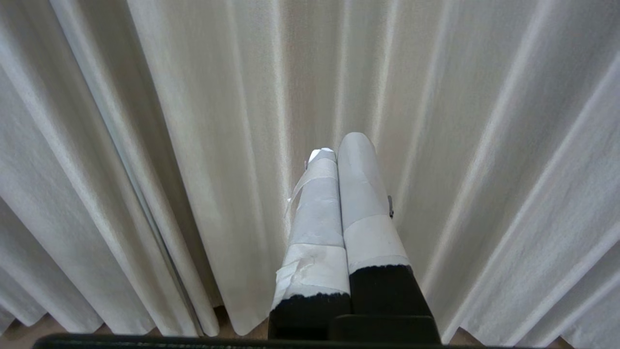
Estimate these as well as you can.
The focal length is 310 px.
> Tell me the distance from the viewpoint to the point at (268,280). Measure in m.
The point at (268,280) sits about 0.950 m away.
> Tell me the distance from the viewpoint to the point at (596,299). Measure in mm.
The camera is 796 mm from the point at (596,299).
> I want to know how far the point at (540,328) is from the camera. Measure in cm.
Depth: 96.3 cm.
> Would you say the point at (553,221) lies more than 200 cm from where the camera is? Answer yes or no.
no
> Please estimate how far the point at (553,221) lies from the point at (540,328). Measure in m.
Roughly 0.473 m in a straight line.
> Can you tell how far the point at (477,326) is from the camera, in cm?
Approximately 102.6 cm.
